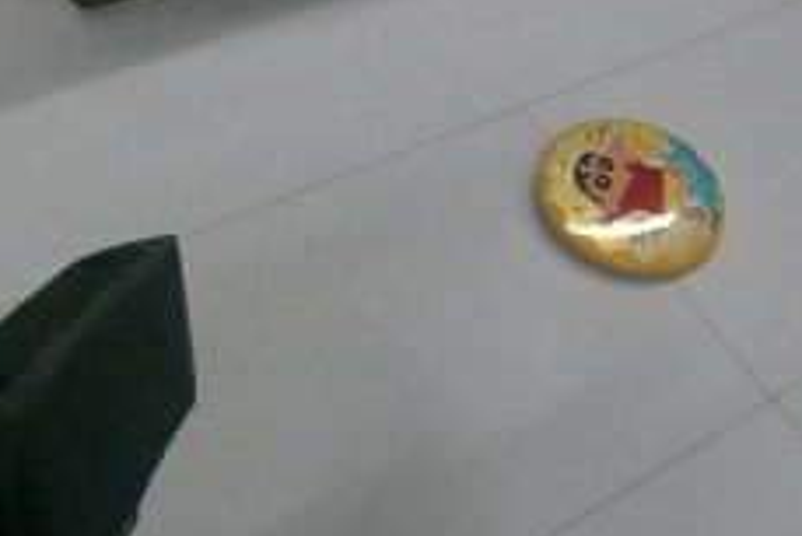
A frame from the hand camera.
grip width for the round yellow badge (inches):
1.7
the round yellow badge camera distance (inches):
6.6
